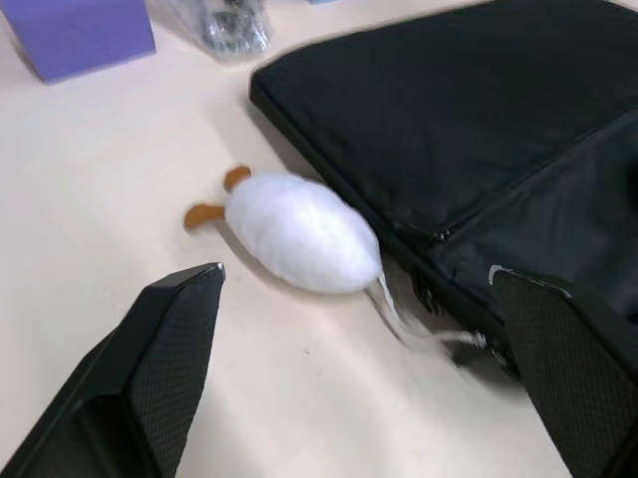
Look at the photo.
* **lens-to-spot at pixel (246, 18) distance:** 384 mm
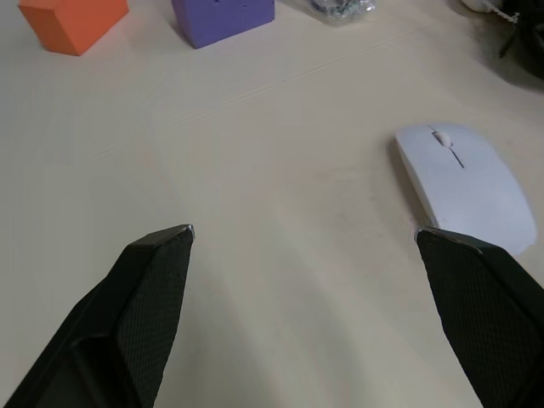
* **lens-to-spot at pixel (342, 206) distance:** 229 mm
